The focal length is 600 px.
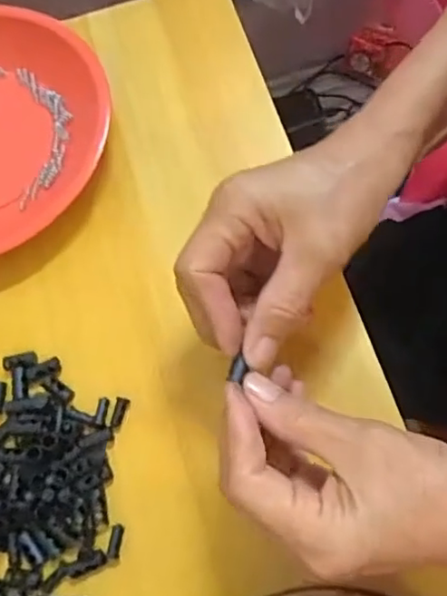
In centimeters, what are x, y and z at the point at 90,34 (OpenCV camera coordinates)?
(-9.5, -19.1, 42.7)

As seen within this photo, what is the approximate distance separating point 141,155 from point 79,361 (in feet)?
0.46

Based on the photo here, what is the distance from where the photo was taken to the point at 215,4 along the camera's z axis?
1.439ft

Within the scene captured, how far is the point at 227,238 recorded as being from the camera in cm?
27.6

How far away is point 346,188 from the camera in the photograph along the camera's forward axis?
27.7 cm

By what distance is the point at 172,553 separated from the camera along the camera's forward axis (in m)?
0.34

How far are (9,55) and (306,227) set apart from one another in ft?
0.94

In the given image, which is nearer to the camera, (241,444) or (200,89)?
(241,444)

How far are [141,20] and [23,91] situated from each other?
0.10 metres

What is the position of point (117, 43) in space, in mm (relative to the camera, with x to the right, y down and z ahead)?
(-76, -184, 428)

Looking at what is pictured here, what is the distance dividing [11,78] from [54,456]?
27.0 centimetres

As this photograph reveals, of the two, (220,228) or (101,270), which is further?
(101,270)

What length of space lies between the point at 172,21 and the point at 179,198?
0.15 meters

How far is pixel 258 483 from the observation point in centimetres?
25.3

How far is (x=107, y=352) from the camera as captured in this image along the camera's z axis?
14.39 inches

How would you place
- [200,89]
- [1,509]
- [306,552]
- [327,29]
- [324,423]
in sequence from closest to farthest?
1. [306,552]
2. [324,423]
3. [1,509]
4. [200,89]
5. [327,29]

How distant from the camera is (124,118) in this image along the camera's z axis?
40.9cm

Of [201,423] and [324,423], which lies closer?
[324,423]

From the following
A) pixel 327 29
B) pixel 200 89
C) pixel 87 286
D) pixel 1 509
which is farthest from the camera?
pixel 327 29

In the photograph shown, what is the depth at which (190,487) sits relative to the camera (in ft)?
1.14

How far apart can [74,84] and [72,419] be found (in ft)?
0.74

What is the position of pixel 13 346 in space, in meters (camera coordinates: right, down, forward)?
(-0.124, 0.027, 0.371)

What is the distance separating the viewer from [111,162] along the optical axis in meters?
0.40
